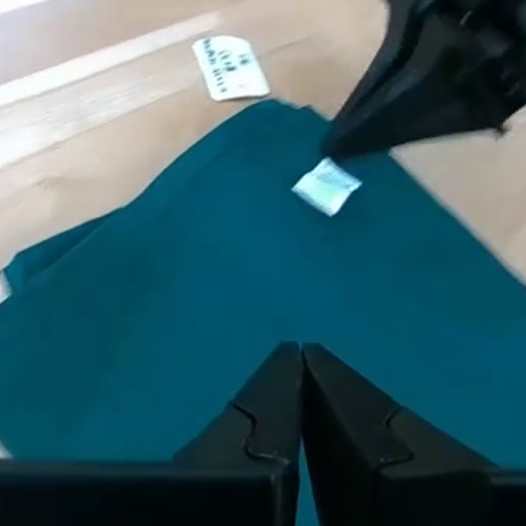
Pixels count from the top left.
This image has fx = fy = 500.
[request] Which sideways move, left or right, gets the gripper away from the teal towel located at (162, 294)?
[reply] Right
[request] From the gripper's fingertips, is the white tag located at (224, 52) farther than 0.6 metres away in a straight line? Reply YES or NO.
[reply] NO
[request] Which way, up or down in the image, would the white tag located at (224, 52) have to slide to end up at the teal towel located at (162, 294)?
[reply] Down
